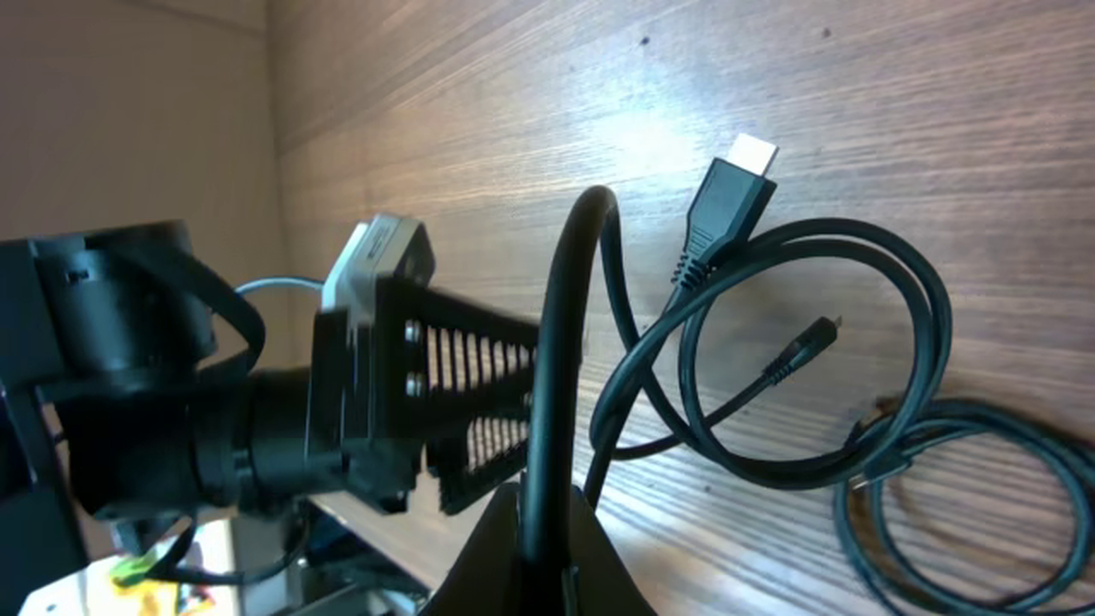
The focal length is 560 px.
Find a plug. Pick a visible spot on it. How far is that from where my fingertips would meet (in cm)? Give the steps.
Where the fingertips would meet: pixel (540, 510), depth ≈ 9.5 cm
Plug: pixel (736, 190), depth ≈ 16.7 cm
Ahead = object depth - fingertip depth = 16.7 - 9.5 = 7.2 cm
Right of the fingertips ≈ 5.9 cm
Down from the fingertips ≈ -7.0 cm
Total distance = √(ahead² + right² + down²) = √(7.2² + 5.9² + (-7.0)²) = 11.6 cm
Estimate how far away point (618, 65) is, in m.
0.36
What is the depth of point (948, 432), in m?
0.24
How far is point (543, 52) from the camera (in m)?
0.40
